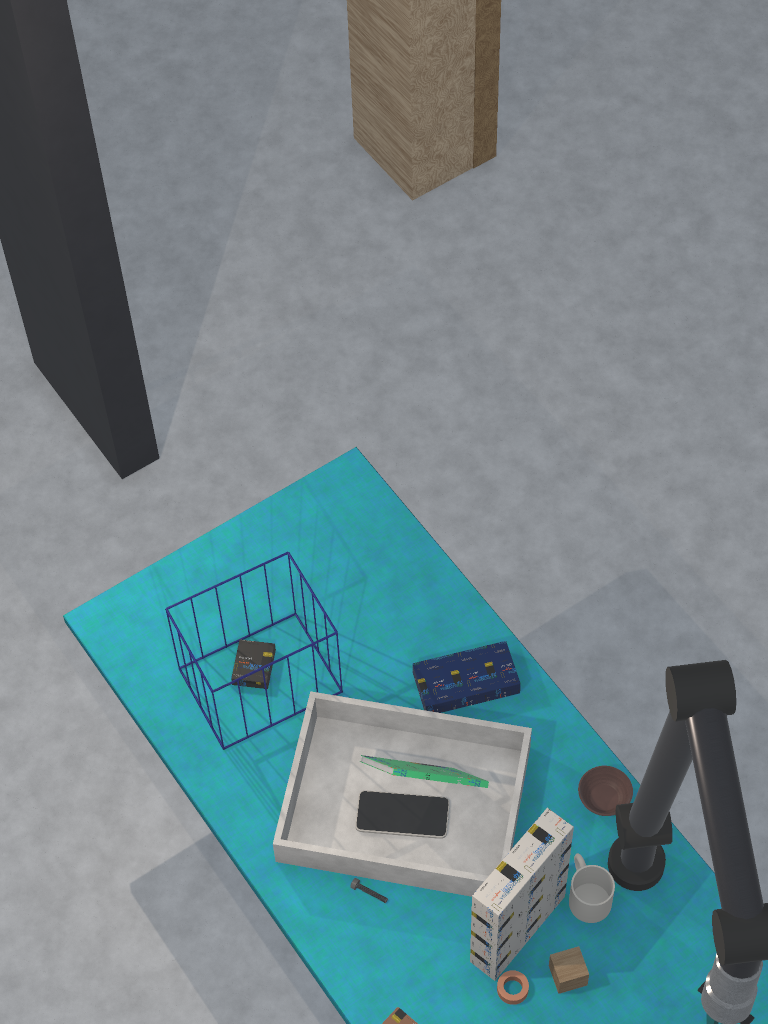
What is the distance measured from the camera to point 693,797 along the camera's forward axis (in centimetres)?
436.3

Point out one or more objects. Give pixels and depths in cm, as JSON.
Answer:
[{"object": "bowl", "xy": [604, 790], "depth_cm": 362.5}, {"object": "box", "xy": [252, 660], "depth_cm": 376.1}]

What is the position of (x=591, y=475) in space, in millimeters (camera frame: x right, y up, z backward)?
(488, 86, -4821)

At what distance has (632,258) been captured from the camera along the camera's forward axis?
517.9cm

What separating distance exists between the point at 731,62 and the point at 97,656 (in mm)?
2721

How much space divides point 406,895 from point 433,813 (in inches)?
6.15

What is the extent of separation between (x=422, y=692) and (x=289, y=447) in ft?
4.299

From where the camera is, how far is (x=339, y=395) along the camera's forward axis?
195.51 inches

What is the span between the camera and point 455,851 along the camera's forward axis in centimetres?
356.9

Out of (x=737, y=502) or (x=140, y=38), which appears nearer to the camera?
(x=737, y=502)

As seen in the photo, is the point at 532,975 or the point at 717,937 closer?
the point at 717,937

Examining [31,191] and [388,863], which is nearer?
[388,863]

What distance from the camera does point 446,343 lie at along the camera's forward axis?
198.62 inches

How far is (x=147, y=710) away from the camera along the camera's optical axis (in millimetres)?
3738

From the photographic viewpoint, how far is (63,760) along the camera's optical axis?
14.588ft

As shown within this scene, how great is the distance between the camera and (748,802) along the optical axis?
4354mm

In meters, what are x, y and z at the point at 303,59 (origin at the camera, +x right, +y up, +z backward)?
(-0.219, 1.233, -5.591)

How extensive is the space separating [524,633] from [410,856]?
1.110 m
